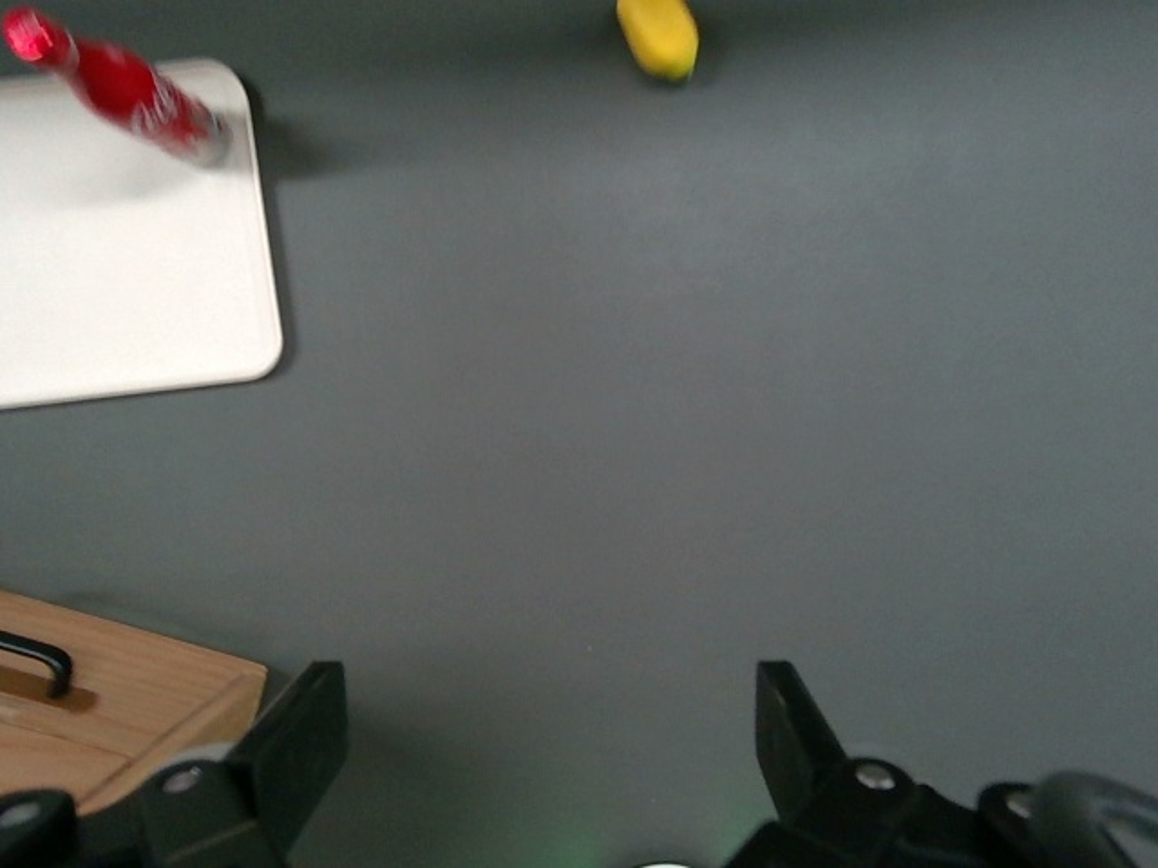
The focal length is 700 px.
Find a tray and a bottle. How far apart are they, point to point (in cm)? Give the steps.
Tray: pixel (109, 273), depth ≈ 58.7 cm
Bottle: pixel (127, 87), depth ≈ 46.2 cm
Difference in the image plane ≈ 13.7 cm
Depth difference = 58.7 - 46.2 = 12.5 cm
Total distance = sqrt(difference in the image plane^2 + depth difference^2) = sqrt(13.7^2 + 12.5^2) = 18.5 cm
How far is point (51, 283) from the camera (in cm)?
58.6
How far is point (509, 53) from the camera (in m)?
0.584
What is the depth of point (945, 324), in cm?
60.4
